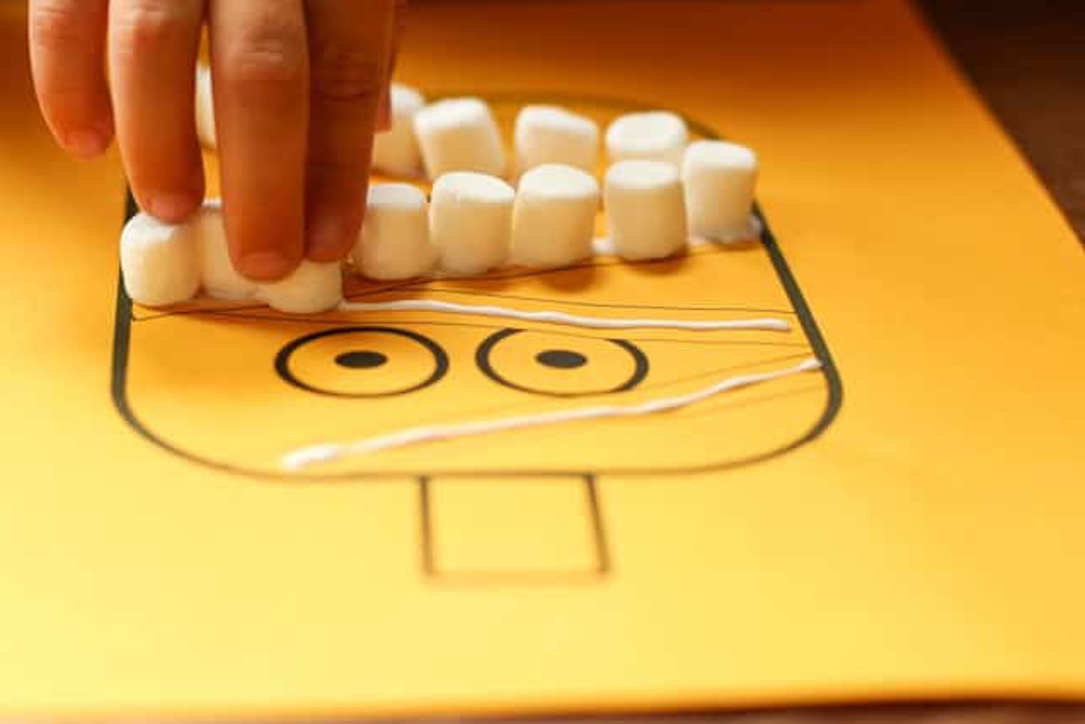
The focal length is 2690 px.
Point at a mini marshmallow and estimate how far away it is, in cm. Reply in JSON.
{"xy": [556, 215], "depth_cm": 42.3}
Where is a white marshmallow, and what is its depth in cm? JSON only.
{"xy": [470, 222], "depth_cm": 42.1}
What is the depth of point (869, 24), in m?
0.534
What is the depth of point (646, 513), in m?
0.365
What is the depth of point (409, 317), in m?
0.411
